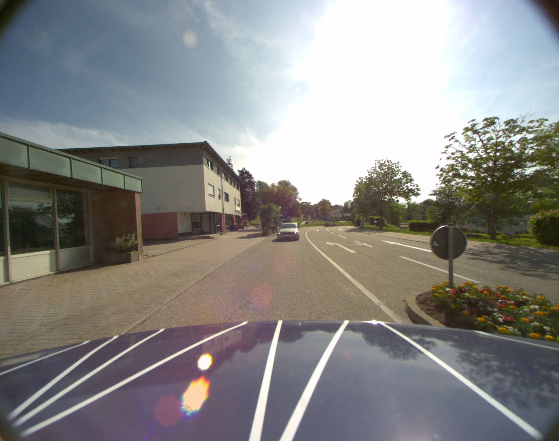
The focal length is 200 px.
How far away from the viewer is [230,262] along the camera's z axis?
26.8 feet

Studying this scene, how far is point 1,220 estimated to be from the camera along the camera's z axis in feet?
16.5

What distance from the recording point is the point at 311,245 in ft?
42.4

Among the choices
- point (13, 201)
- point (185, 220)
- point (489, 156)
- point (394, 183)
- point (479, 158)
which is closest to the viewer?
point (13, 201)

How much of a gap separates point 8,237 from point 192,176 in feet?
47.5

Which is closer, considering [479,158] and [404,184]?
[479,158]

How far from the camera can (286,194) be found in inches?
1344

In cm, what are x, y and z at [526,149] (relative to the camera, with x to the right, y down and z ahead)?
(1053, -312, 840)

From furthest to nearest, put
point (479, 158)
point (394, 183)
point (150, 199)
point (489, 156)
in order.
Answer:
point (394, 183), point (150, 199), point (479, 158), point (489, 156)

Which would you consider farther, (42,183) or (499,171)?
(499,171)

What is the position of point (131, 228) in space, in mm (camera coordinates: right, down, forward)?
(-6068, 231, 7970)

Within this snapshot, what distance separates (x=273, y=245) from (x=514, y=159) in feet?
43.0

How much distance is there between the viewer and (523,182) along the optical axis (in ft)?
31.6

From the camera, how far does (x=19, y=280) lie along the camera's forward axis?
532 centimetres

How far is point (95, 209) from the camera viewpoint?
763cm

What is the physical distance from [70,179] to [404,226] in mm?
54360

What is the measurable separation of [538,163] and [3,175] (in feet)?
63.4

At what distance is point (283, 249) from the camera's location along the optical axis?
11.4 m

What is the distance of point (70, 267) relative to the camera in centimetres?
664

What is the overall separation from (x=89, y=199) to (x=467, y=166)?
18.5 m

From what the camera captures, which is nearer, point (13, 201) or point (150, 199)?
point (13, 201)

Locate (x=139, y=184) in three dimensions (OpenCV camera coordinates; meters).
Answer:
(-5.98, -1.63, 8.34)

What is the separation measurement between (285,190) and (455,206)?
87.2 ft
